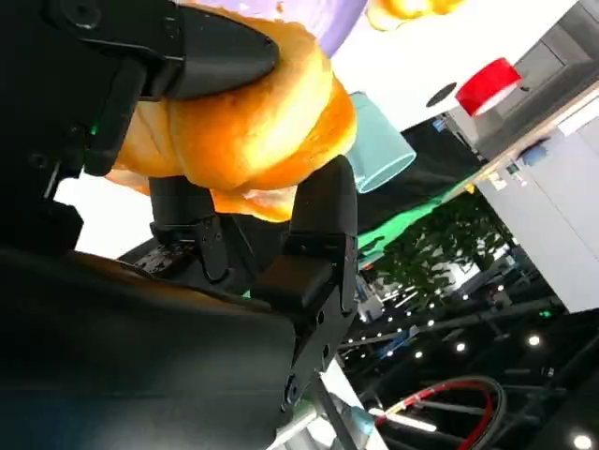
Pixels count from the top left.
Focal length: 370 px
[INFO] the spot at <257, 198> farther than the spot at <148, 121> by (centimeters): 4.1
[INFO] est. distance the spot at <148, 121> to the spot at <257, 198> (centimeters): 5.1
